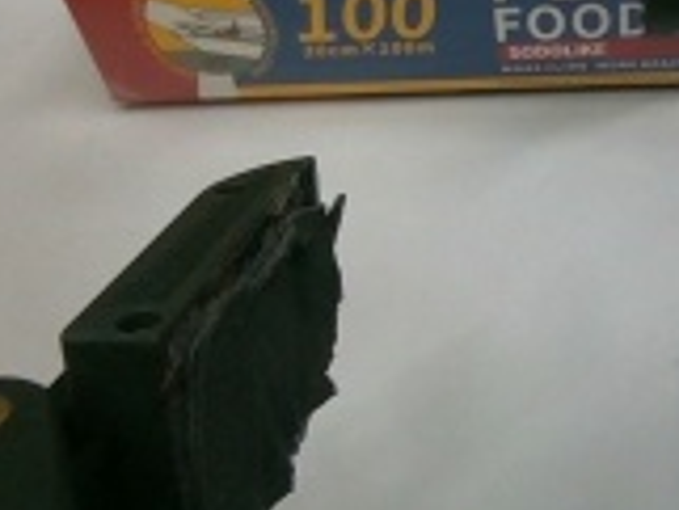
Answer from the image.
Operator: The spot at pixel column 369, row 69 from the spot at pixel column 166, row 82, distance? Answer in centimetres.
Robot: 5.6 cm.
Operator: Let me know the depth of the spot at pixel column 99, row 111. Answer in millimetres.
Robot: 278 mm.
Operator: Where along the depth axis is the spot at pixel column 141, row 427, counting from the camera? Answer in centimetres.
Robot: 7.5 cm.
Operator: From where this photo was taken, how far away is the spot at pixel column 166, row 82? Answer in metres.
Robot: 0.264 m.
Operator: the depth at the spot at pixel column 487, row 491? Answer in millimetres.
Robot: 179 mm.
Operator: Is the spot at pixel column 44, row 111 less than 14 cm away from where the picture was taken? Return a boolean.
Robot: False
